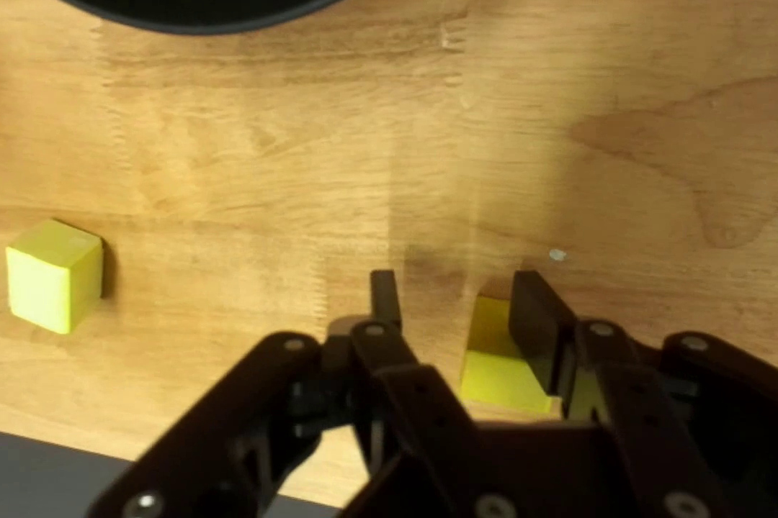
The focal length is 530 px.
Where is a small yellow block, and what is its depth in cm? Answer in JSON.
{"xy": [56, 252], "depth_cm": 21.4}
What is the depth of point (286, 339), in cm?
11.7
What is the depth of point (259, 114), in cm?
18.8
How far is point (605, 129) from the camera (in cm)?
15.9
